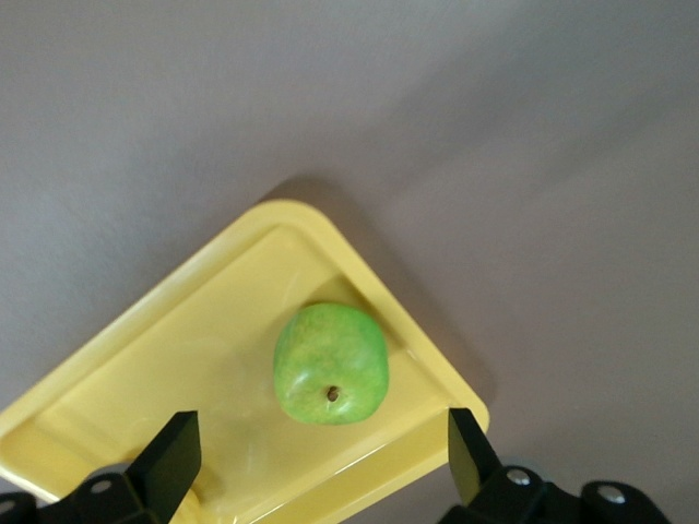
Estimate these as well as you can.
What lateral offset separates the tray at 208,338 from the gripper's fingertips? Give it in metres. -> Left 0.097 metres
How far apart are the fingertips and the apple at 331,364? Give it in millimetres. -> 105 millimetres
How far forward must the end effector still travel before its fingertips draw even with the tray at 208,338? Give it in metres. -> 0.156 metres
